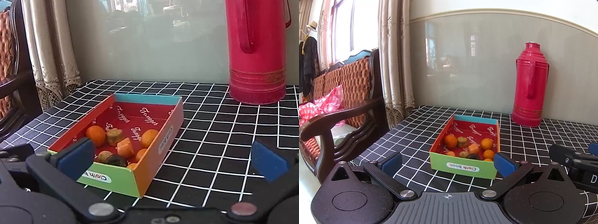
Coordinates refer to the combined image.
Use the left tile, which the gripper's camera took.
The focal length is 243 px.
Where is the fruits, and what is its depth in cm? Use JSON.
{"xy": [97, 134], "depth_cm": 42.2}
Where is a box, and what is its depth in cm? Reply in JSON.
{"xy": [128, 179], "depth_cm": 29.7}
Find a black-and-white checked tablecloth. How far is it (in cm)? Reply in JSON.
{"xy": [293, 122], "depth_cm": 43.7}
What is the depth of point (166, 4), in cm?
69.1
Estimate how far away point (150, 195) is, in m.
0.32
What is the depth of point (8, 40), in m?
0.81
